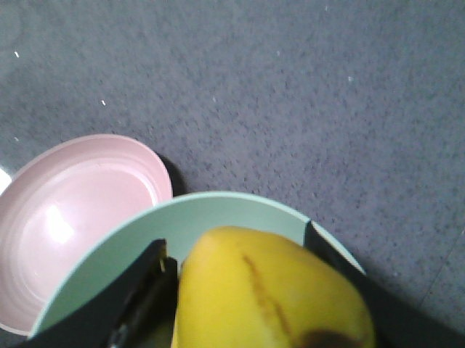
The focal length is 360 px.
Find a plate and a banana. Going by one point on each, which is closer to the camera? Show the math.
Plate: at (92, 181), depth ≈ 37.6 cm
Banana: at (256, 290), depth ≈ 7.1 cm
Depths: 7.1 < 37.6
Closer to the camera: banana
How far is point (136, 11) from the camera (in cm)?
53.1
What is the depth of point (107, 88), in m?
0.45
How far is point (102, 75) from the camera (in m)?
0.47
